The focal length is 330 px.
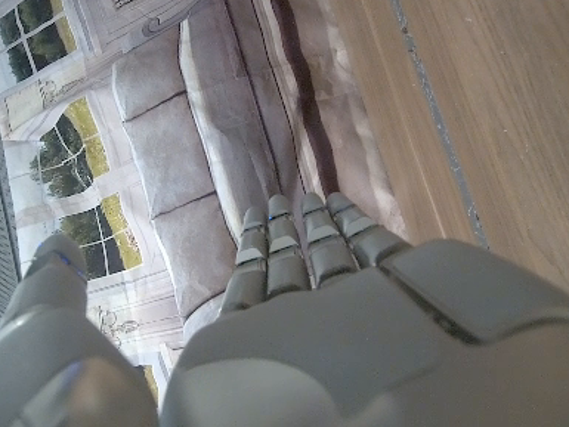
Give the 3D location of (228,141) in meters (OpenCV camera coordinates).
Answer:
(-0.107, -0.124, 0.611)

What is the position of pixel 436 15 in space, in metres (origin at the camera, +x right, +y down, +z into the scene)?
(0.133, -0.162, 0.310)

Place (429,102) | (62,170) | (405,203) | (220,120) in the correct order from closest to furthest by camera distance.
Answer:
(429,102)
(405,203)
(220,120)
(62,170)

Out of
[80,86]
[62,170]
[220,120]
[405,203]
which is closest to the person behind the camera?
[405,203]

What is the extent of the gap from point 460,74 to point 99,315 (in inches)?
29.94

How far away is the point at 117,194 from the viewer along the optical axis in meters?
0.655

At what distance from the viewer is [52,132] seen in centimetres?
69.9

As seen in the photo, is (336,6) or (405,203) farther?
(336,6)

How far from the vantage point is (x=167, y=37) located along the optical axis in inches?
25.50

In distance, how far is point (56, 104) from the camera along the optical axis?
687 mm

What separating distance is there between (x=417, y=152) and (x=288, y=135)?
0.251m

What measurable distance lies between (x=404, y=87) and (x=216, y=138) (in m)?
0.330

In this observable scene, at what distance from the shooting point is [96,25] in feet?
2.417

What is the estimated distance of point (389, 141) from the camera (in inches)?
22.13

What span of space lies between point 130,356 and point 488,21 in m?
0.768

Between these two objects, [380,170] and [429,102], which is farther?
[380,170]

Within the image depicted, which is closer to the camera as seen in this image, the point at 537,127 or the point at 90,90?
the point at 537,127

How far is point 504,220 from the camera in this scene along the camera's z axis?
306 mm

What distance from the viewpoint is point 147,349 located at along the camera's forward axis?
0.663 metres

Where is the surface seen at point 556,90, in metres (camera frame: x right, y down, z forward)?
(0.157, -0.066, 0.211)

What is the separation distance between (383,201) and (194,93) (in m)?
0.403

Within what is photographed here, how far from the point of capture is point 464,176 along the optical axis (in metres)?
0.350

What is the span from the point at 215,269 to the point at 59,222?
41.6cm
